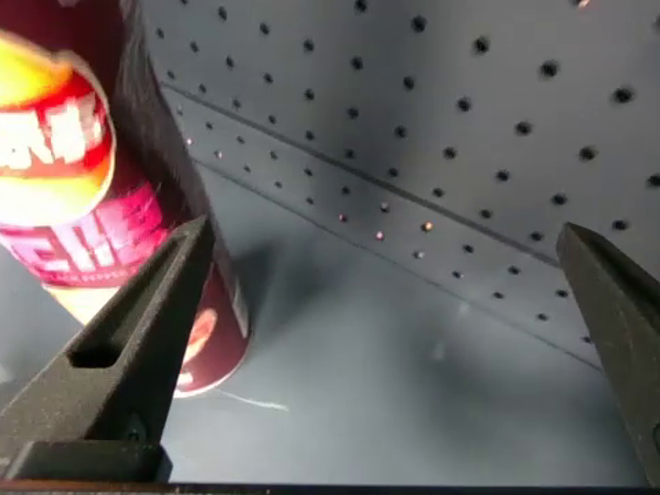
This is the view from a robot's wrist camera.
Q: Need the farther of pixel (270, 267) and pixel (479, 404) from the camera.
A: Pixel (270, 267).
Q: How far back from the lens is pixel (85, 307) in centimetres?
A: 16.5 cm.
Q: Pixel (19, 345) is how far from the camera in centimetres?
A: 26.3 cm.
